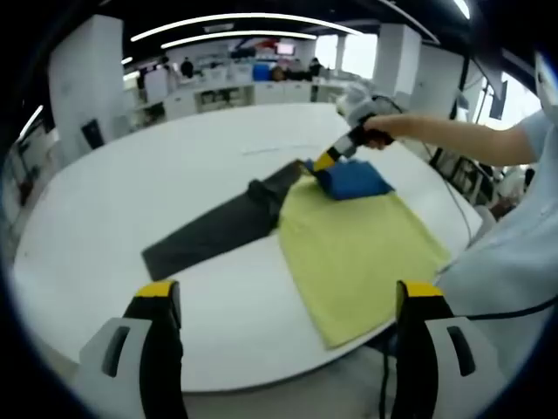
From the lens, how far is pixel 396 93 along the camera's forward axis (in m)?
2.696

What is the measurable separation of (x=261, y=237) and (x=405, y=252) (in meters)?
0.303

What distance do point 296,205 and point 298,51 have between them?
5.629 meters

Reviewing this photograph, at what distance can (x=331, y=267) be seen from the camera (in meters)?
0.304

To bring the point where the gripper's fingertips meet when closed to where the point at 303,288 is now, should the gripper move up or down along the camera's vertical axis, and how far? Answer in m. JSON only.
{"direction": "down", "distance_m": 0.084}

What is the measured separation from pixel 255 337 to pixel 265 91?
97.92 inches

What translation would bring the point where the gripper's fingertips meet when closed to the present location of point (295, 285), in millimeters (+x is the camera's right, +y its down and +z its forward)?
(16, 80, 155)

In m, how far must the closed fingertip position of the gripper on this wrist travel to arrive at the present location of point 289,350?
0.173

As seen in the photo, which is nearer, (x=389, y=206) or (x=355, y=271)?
(x=355, y=271)

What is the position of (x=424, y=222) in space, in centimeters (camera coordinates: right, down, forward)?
(36.3, 4.7, 38.9)

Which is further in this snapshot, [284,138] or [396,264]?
[284,138]

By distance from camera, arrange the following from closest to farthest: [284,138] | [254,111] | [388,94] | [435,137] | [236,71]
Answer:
[435,137]
[284,138]
[254,111]
[236,71]
[388,94]

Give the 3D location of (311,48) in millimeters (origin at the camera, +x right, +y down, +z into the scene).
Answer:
(735, -4556, 3956)

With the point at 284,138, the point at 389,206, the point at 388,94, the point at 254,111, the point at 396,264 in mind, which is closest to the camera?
the point at 396,264

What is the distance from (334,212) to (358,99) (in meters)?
0.244

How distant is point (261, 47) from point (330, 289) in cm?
607.6

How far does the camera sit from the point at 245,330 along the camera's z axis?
0.220 meters

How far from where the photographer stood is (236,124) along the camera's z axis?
2.540ft

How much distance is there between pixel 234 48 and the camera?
4.021m

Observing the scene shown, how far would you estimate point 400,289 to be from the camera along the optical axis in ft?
0.282

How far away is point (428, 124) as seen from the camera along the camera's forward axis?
242mm

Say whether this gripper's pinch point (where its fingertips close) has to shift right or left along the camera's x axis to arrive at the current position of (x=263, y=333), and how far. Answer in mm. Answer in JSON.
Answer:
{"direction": "left", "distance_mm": 30}

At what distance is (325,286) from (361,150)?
0.545m

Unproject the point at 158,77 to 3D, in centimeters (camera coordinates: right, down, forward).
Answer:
(-156.1, -154.5, 143.3)

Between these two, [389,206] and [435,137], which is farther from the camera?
[389,206]

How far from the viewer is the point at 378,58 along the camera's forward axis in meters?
2.895

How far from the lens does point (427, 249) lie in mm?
327
